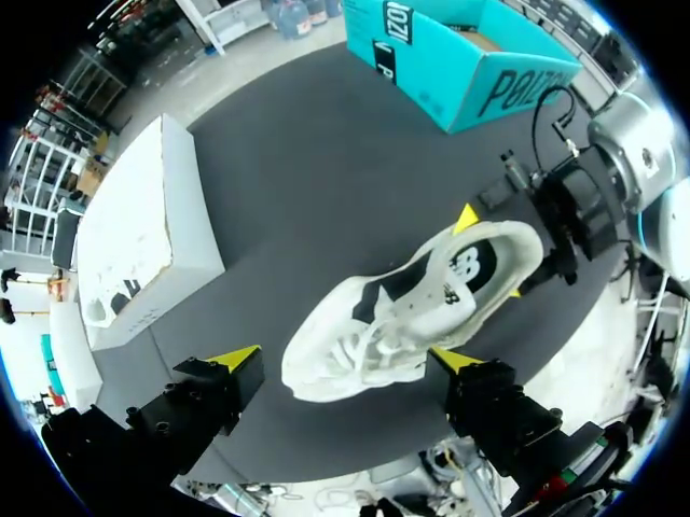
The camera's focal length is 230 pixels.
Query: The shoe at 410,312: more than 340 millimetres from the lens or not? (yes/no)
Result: no
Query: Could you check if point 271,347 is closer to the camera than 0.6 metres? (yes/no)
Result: yes
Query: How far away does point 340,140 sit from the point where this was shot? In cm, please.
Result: Approximately 28.1 centimetres.
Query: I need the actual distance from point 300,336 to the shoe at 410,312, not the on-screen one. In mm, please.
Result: About 119 millimetres apart.
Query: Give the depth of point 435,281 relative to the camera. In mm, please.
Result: The depth is 163 millimetres.
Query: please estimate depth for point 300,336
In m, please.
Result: Roughly 0.224 metres from the viewpoint.
